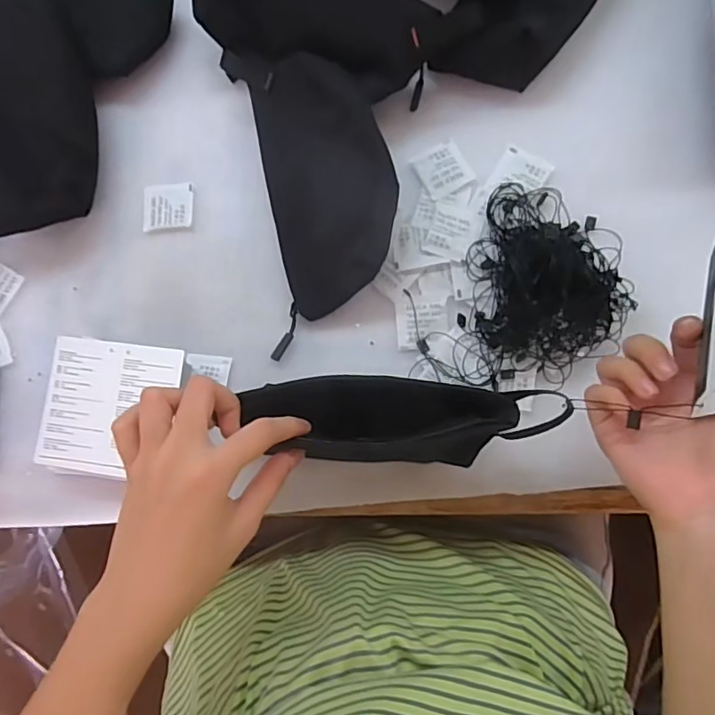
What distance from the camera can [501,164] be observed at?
0.433 meters

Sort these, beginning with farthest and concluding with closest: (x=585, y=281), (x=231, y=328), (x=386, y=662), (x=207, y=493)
1. (x=231, y=328)
2. (x=585, y=281)
3. (x=386, y=662)
4. (x=207, y=493)

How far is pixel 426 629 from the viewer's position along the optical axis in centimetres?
33.9

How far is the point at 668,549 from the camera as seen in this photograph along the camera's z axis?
29.8cm

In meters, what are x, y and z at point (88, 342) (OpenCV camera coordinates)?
(-0.201, -0.011, 0.405)

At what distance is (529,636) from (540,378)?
17.7 cm

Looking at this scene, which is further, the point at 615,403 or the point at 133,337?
the point at 133,337

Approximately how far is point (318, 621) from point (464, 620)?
96 millimetres

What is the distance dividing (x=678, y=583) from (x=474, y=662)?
11.9cm

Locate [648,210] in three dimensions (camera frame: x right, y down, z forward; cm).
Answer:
(21.8, -10.9, 41.8)

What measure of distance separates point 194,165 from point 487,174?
0.237 metres

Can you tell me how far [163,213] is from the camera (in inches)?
17.33

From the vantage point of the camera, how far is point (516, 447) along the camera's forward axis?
411 millimetres

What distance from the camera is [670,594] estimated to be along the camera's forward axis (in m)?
0.297

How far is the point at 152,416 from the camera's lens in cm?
29.8

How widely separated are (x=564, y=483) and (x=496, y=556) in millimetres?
83

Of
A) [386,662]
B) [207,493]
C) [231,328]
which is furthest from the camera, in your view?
[231,328]

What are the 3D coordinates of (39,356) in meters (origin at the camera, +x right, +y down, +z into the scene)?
(-0.259, 0.000, 0.440)

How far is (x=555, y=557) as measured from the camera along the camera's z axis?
44.5 centimetres

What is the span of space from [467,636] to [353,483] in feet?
0.424

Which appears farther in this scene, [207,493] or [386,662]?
[386,662]

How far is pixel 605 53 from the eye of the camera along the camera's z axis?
440 millimetres

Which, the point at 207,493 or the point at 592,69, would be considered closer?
the point at 207,493
